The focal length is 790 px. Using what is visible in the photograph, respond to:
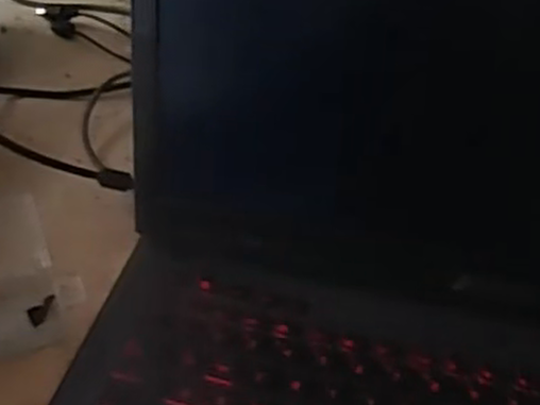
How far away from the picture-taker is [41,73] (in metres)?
0.687

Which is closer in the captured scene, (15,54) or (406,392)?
(406,392)

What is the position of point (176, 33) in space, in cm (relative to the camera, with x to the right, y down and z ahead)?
(-9.2, -16.6, 77.6)

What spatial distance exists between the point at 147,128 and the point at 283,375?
152 millimetres

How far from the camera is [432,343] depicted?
16.34 inches

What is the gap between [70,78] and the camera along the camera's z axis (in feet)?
2.262

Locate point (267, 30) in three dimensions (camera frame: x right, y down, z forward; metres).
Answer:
(-0.003, -0.171, 0.790)

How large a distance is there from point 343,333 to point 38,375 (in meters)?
0.175

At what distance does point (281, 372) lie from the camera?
1.319 ft

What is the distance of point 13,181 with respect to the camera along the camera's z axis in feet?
1.890

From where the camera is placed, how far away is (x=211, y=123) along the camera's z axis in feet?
2.612

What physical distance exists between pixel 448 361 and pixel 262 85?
450 mm

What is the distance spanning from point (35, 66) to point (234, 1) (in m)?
0.207

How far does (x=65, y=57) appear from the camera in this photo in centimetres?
71.1

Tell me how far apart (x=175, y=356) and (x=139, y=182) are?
10.4 centimetres

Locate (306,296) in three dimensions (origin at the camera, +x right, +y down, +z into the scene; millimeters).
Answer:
(20, 52, 441)

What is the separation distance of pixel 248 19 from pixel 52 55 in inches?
7.77

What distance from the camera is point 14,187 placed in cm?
57.2

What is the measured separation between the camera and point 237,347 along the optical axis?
0.414 metres
